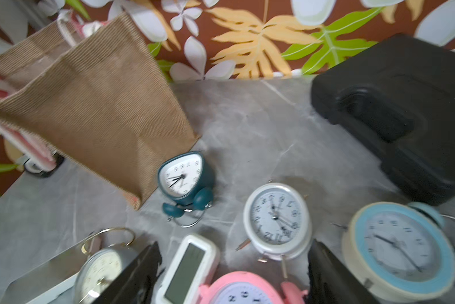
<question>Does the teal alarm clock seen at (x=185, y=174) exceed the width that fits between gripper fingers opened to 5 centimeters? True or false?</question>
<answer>True</answer>
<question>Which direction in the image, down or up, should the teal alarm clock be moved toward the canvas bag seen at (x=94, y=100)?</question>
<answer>up</answer>
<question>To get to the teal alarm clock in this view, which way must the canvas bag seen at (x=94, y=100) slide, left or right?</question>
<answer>right</answer>
